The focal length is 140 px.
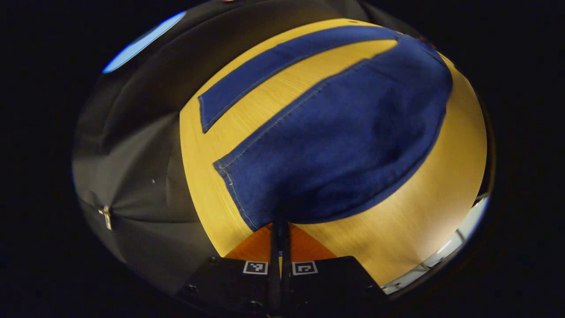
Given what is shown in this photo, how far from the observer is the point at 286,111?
199 millimetres

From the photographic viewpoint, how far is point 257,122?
0.723 ft

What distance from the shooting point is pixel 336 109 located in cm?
16.7

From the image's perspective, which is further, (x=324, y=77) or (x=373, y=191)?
(x=324, y=77)

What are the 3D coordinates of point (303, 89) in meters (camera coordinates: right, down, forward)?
(0.036, -0.134, 0.204)

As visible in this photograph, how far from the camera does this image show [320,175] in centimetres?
15.1

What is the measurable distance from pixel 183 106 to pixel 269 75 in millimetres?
395

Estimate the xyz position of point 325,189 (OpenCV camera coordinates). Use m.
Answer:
(0.047, 0.034, 0.145)

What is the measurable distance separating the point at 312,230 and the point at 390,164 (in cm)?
11.8

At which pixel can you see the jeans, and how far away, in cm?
(344, 145), 14.9 cm

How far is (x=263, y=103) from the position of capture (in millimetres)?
230

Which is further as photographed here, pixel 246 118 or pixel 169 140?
pixel 169 140

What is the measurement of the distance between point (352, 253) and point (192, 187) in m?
0.30

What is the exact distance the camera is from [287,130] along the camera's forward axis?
189mm

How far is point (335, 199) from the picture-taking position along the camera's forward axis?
13.6 centimetres

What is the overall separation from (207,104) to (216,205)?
29.6 centimetres

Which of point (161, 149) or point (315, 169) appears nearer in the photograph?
point (315, 169)

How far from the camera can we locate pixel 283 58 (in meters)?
0.26
